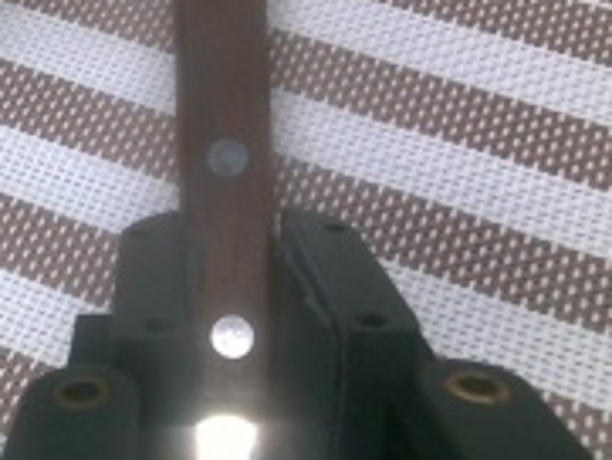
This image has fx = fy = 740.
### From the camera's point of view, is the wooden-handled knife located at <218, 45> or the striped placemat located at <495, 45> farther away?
The striped placemat.

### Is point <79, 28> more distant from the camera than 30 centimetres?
No.

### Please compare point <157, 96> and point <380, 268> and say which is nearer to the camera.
Point <380, 268>.

